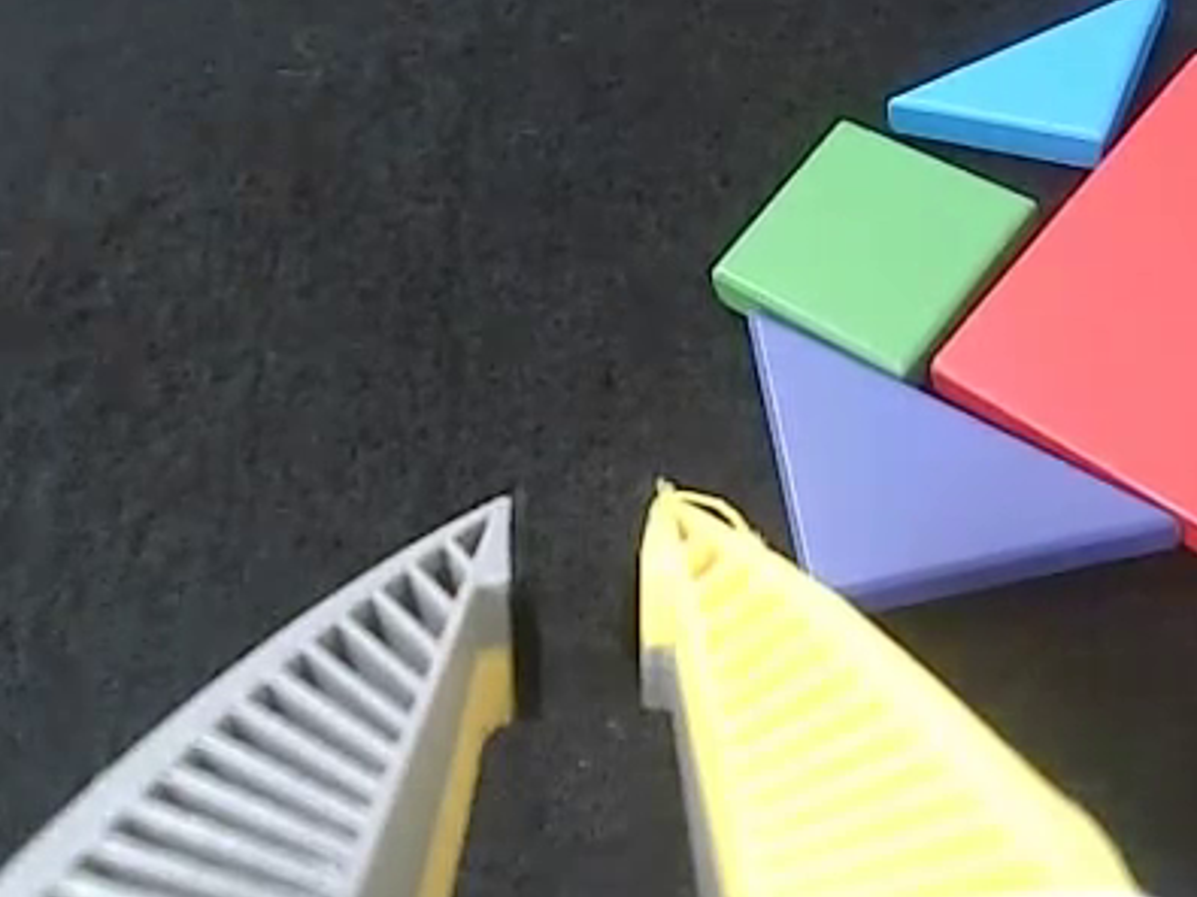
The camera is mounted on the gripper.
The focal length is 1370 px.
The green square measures 3 cm across.
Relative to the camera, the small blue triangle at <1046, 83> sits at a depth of 22 cm.
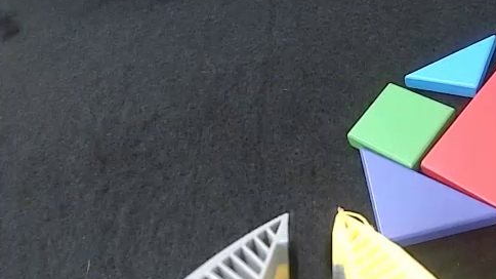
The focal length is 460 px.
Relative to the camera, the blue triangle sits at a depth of 22 cm.
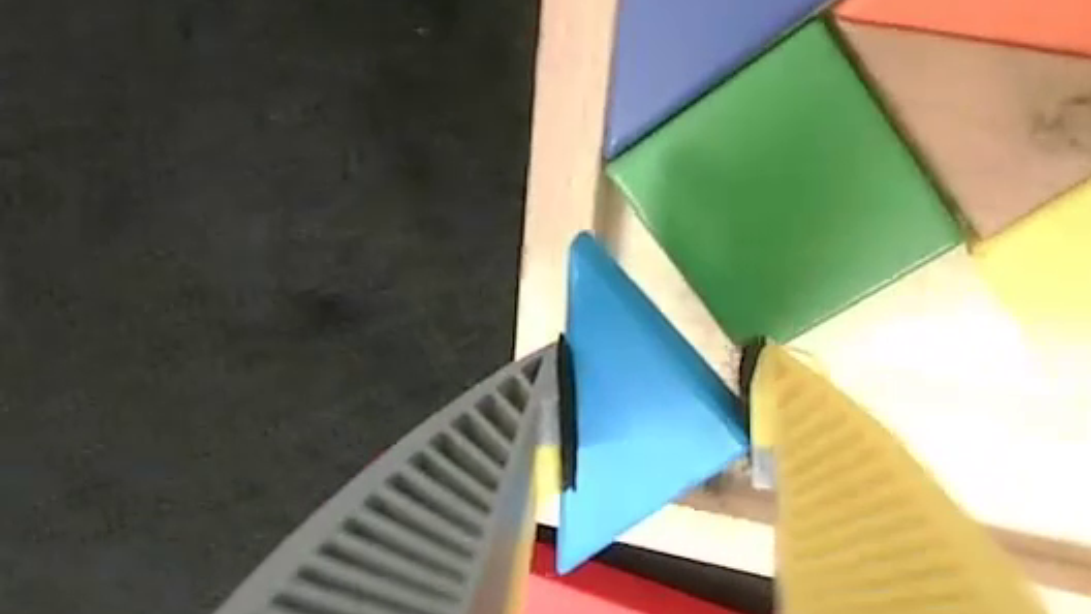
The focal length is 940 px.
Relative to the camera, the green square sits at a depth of 13 cm.
